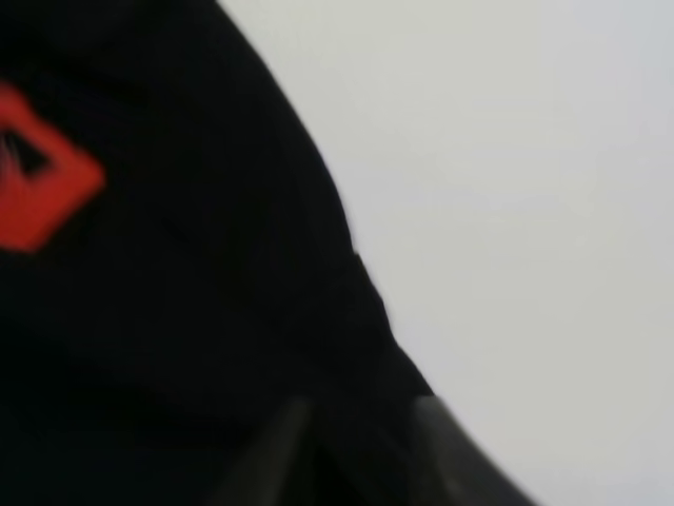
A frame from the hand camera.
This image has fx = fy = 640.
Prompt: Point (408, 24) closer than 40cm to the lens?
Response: yes

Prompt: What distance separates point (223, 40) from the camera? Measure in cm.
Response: 20.5

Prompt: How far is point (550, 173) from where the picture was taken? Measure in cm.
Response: 26.0

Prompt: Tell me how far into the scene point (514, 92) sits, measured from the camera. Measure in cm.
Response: 25.1

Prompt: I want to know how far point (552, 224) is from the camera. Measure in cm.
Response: 26.2

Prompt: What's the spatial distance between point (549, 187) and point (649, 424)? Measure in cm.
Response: 11.8

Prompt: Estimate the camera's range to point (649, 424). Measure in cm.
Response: 28.7

